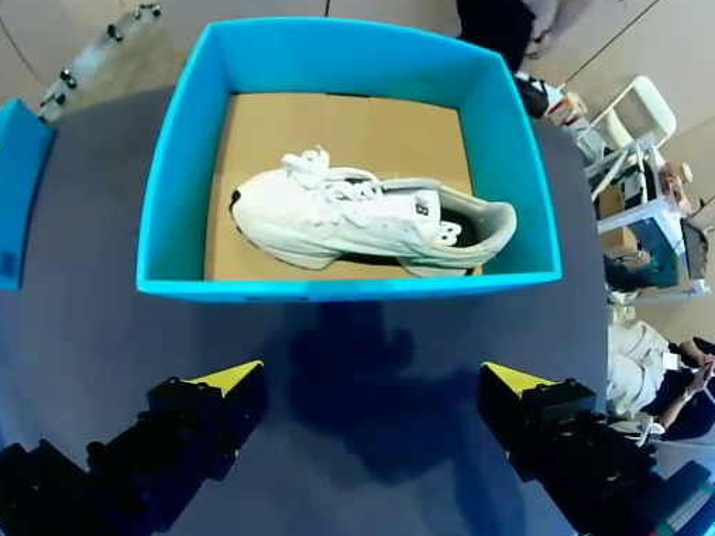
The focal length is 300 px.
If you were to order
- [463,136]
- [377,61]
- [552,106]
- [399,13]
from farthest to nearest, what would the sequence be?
[552,106], [399,13], [463,136], [377,61]

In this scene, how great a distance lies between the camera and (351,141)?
14.71 inches

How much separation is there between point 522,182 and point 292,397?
359 millimetres

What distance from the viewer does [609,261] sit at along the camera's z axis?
0.984m

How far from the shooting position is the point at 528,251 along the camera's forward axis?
28.9cm

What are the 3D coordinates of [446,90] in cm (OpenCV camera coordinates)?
(12.9, -26.3, 37.0)

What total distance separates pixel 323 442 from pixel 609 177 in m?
1.452

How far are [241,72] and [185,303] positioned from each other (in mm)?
305

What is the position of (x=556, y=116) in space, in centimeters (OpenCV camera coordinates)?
(134.7, -103.4, 149.9)

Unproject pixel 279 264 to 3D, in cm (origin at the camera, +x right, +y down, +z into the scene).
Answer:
(-9.0, -0.4, 33.6)

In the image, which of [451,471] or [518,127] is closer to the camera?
[518,127]

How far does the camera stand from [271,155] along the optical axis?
35.2 centimetres

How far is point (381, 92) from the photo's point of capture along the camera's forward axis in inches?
14.97

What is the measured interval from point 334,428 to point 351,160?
33.6 cm

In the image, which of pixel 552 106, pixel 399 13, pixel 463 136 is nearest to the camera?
pixel 463 136

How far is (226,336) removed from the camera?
0.315 m

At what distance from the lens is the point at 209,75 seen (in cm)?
26.0

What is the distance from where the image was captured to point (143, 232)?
0.186 m

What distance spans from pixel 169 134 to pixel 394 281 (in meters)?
0.228

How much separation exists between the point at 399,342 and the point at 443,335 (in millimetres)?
59

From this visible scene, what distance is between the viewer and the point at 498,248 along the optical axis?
26.7cm

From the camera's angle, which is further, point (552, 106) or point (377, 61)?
point (552, 106)

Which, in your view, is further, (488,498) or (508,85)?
(488,498)
